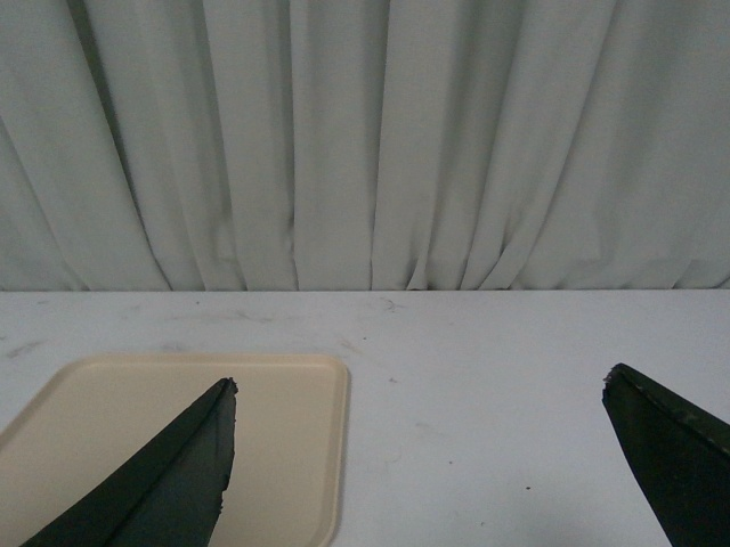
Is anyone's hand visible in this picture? No, there is no hand in view.
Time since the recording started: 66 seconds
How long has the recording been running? The recording has been running for 66 seconds.
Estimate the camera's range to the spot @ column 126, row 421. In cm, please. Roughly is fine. 42 cm
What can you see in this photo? I can see a pale curtain, a white tabletop with some marks, a beige tray and two dark gripper fingers.
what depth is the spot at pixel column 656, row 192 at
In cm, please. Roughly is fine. 52 cm
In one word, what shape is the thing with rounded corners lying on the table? Rectangular
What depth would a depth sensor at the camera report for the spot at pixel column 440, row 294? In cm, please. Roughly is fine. 61 cm
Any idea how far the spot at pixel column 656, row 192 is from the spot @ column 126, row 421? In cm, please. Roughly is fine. 61 cm
